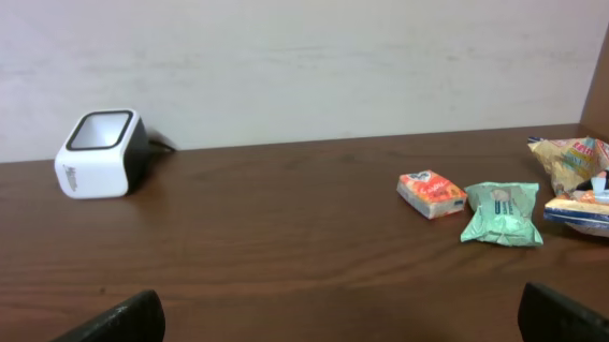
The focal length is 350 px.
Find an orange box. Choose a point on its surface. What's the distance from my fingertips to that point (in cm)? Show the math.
Where the fingertips would meet: pixel (333, 319), depth: about 9.5 cm
Orange box: pixel (426, 189), depth: about 42.9 cm
Ahead = object depth - fingertip depth = 42.9 - 9.5 = 33.4 cm
Right of the fingertips: about 11.4 cm
Down from the fingertips: about -3.8 cm
Total distance = sqrt(ahead^2 + right^2 + down^2) = sqrt(33.4^2 + 11.4^2 + (-3.8)^2) = 35.5 cm
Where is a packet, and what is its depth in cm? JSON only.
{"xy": [503, 202], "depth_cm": 38.1}
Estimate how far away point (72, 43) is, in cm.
48.8
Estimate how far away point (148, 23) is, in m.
0.483
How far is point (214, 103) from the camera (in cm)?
55.2
